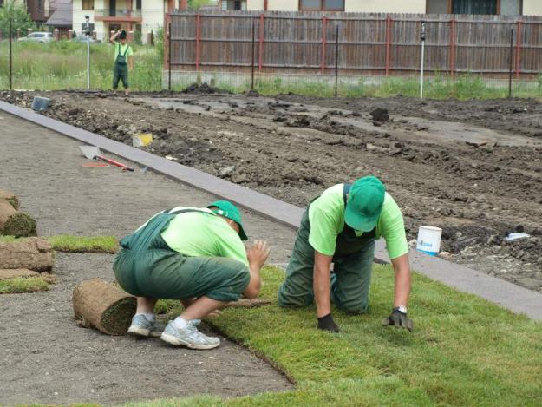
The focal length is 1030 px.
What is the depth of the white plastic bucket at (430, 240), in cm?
998.4
